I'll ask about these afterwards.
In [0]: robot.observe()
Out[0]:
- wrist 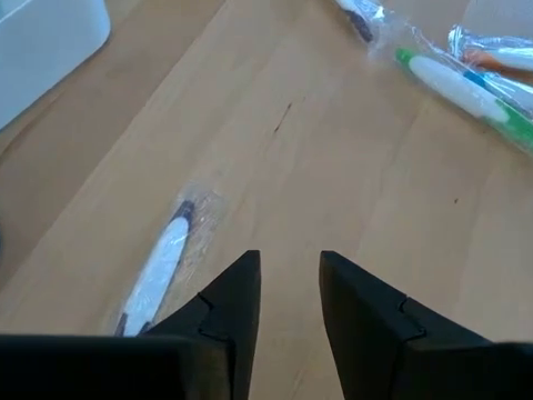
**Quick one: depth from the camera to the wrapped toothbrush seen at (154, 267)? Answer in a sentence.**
Its depth is about 17.2 cm.

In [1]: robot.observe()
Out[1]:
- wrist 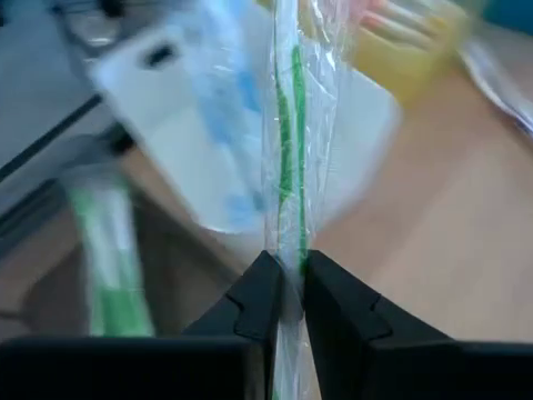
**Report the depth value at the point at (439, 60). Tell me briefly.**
Close to 29.5 cm.

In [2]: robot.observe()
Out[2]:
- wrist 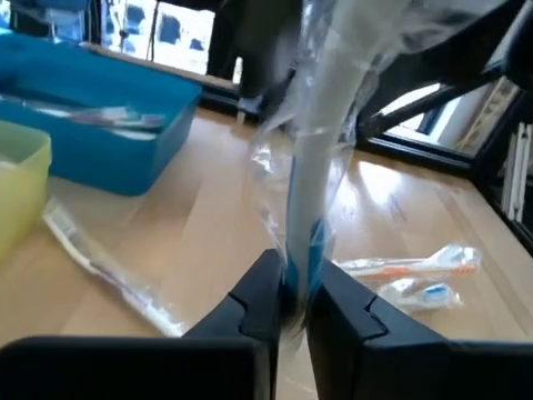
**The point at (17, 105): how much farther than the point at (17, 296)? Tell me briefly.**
6.8 cm farther.

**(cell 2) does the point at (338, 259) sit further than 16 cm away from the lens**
Yep.

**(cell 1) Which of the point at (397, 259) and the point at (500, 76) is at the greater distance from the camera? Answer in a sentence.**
The point at (500, 76) is deeper.

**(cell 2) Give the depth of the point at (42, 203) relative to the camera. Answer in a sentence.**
I'd estimate 28.9 cm.

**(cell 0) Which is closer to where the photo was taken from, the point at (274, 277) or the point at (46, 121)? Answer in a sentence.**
The point at (274, 277) sits closer.

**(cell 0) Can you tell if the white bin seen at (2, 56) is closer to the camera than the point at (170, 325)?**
Nope.

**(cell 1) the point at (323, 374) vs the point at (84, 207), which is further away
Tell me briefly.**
The point at (84, 207), by depth.

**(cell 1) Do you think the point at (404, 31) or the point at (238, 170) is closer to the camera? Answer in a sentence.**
The point at (238, 170) is the nearer one.

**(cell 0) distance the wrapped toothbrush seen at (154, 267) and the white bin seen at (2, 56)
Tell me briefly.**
Roughly 12.7 cm in a straight line.

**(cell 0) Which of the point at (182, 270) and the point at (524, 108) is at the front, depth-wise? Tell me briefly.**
Going with the point at (182, 270).

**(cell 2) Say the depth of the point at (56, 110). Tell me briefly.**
About 44.2 cm.

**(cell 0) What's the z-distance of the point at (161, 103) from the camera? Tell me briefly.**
Depth: 20.5 cm.

